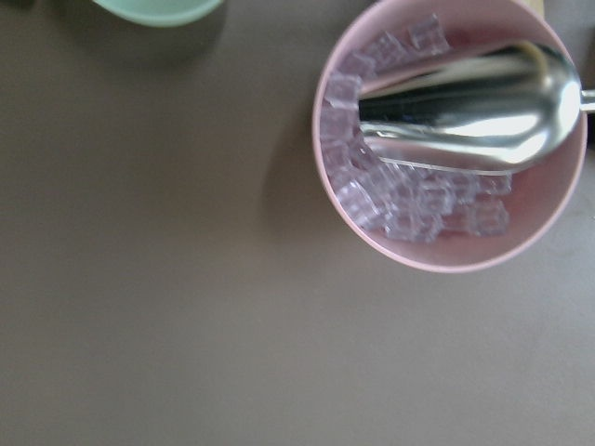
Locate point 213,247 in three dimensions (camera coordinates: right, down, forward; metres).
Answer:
(-0.071, 0.022, 0.360)

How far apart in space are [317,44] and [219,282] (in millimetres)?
220

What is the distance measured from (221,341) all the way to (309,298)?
0.270ft

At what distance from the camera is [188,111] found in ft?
1.158

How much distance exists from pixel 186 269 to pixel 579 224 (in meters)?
0.373

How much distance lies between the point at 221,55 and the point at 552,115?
251mm

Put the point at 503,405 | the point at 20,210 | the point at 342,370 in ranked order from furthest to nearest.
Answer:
the point at 503,405, the point at 342,370, the point at 20,210

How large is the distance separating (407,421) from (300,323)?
0.451 ft

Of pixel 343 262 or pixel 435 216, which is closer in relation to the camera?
pixel 435 216

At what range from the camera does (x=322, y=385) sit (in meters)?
0.379

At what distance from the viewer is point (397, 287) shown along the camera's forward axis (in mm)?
388

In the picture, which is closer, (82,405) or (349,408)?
(82,405)

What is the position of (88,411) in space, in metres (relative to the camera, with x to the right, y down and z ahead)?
(-0.171, 0.154, 0.349)

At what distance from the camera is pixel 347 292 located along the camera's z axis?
14.96 inches

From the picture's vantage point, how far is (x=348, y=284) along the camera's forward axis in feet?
1.247

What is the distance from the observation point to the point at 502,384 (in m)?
0.409

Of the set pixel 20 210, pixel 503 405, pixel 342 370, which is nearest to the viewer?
pixel 20 210

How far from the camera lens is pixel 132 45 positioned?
34.4 cm

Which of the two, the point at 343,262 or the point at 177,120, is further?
the point at 343,262

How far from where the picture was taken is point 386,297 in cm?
38.6

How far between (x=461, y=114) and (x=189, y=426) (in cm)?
32.4

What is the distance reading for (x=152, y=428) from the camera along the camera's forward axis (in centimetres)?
35.7

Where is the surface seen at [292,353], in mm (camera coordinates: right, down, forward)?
(-5, 115, 373)
